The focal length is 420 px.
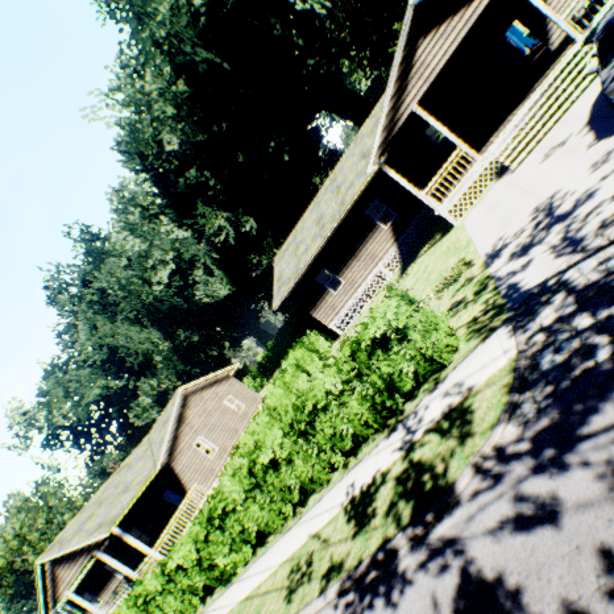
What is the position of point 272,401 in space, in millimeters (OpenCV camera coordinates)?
(-1598, 4482, 20132)

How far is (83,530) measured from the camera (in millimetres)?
23568

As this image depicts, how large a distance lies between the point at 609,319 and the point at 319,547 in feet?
24.4

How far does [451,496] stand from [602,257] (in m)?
4.63

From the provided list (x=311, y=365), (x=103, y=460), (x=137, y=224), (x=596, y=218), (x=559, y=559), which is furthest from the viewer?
(x=103, y=460)

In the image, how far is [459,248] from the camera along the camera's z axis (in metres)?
15.3

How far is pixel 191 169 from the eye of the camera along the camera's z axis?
38057 mm

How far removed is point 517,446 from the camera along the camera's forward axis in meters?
5.75

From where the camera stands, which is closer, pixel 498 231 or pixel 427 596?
pixel 427 596

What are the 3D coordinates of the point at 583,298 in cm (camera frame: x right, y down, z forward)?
(444, -14, 648)

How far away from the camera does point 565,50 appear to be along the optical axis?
15.9 meters

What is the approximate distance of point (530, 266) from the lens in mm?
9045

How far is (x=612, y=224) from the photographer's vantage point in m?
7.17

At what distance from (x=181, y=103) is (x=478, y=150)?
2589 cm

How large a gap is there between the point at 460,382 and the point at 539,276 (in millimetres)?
2755

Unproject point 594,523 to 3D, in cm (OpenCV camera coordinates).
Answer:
(290, 218, 402)

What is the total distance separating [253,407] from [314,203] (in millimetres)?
16868

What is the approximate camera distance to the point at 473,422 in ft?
22.8

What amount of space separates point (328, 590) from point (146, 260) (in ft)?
191

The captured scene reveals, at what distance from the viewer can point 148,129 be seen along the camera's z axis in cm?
3455

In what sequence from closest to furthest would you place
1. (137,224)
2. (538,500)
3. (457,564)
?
(538,500), (457,564), (137,224)

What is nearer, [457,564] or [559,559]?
[559,559]

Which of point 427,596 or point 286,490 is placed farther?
point 286,490
